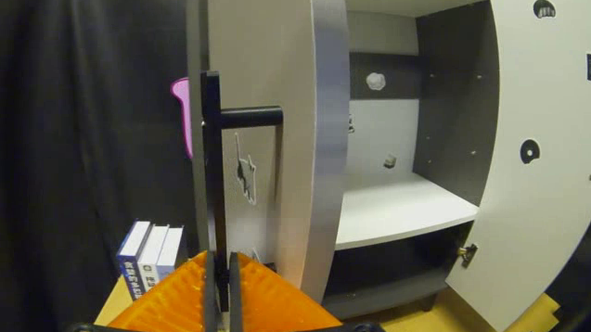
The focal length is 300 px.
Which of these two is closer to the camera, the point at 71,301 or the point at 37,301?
the point at 37,301

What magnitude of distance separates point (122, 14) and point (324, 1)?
0.722m

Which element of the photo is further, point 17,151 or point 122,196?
point 122,196

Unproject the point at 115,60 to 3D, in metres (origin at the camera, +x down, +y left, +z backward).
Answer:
(-0.288, 0.434, -0.583)

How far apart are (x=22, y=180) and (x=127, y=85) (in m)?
0.386

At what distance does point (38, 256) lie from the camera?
515 millimetres

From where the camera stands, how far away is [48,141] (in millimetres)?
555

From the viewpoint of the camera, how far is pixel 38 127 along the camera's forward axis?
0.517 meters

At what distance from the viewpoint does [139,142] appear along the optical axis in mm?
666

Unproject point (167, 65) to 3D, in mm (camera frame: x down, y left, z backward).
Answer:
(-274, 303, -625)

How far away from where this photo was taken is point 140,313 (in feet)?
0.272

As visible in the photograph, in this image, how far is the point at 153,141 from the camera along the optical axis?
0.673 m

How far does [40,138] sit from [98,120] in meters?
0.170

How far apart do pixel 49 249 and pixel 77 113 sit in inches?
17.04

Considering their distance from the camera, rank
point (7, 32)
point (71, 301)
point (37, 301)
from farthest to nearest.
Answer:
point (71, 301) > point (37, 301) > point (7, 32)

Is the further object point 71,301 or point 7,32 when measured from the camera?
point 71,301

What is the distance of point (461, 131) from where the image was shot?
1.523 feet

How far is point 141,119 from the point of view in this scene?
0.650m

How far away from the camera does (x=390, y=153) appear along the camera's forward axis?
1.902ft

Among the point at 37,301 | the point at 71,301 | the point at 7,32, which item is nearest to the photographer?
the point at 7,32

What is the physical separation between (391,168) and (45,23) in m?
0.926

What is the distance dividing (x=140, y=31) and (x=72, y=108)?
30.3 cm

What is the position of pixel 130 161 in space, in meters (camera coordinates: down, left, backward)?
(-0.002, 0.419, -0.675)
